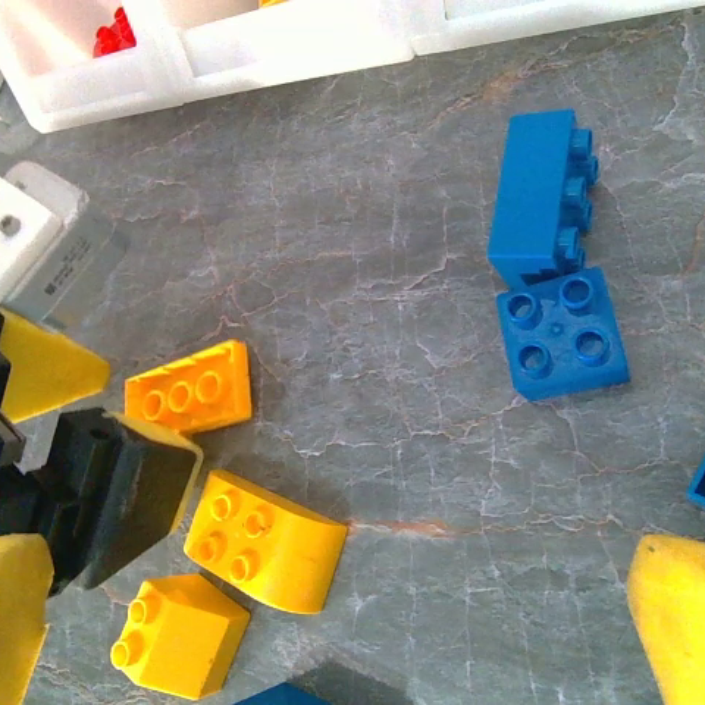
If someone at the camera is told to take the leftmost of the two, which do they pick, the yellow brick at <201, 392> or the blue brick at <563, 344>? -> the yellow brick
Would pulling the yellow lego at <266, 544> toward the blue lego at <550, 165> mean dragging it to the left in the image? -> no
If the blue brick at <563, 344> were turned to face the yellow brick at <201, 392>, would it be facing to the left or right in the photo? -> left
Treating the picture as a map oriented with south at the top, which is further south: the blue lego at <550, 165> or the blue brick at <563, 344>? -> the blue lego
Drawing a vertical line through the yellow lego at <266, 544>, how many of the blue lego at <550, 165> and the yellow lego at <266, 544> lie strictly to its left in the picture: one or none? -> none
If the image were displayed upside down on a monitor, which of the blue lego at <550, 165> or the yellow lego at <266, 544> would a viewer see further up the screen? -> the yellow lego
